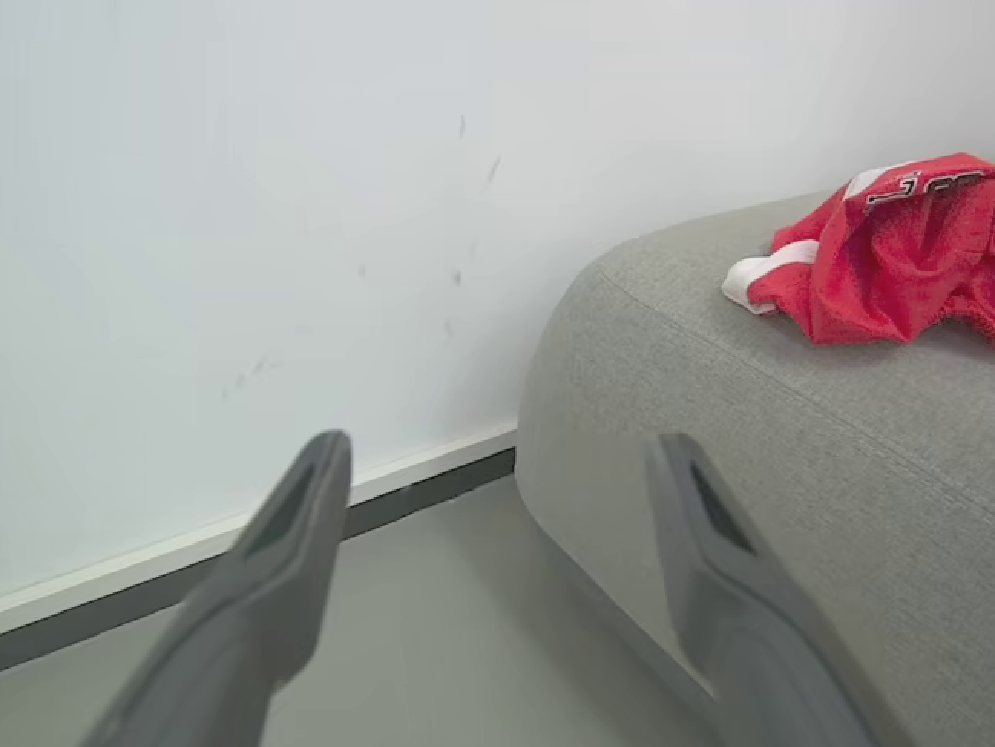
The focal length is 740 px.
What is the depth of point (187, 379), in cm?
55.0
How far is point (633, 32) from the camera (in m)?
0.621
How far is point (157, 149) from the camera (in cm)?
46.0
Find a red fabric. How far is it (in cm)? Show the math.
Pixel: (992, 253)
Edge pixels: (939, 319), (949, 155)
Size in the image = sqrt((949 - 939)^2 + (319 - 155)^2) = 164 px
Physical size: about 8.7 cm
Distance from the camera = focal length * physical size / size in the image = 740 * 8.7 / 164 = 39.3 cm
